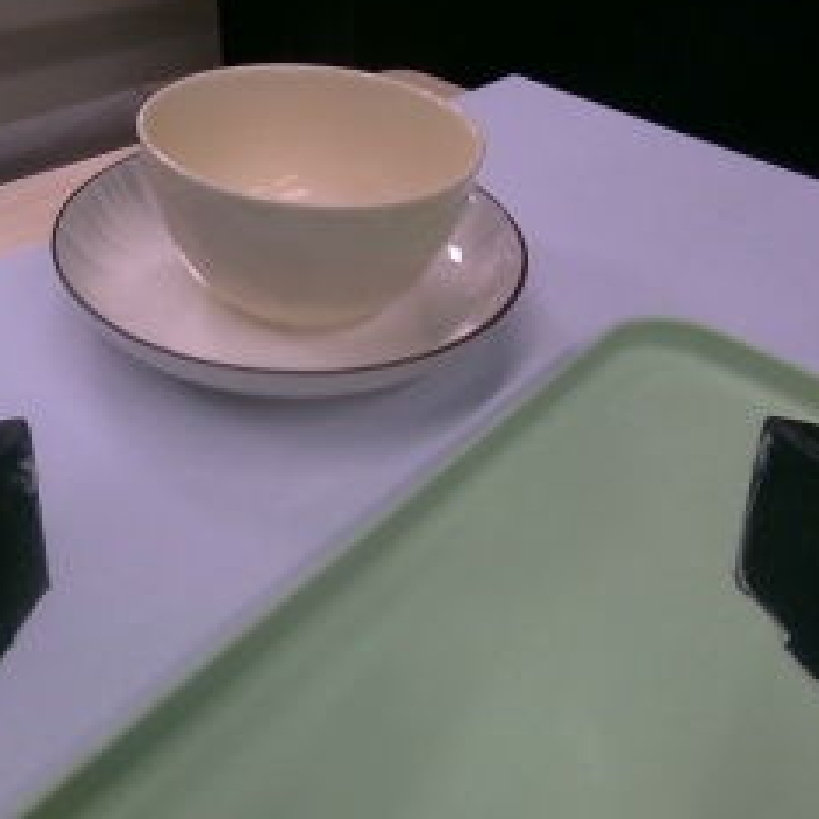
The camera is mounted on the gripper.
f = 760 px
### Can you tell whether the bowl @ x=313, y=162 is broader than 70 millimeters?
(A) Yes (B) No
(A) Yes

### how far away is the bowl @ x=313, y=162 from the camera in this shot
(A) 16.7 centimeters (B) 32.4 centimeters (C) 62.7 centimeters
(B) 32.4 centimeters

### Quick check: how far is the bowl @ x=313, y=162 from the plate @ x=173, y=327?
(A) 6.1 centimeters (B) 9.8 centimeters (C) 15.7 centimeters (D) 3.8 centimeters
(B) 9.8 centimeters

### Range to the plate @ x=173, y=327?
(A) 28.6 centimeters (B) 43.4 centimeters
(A) 28.6 centimeters

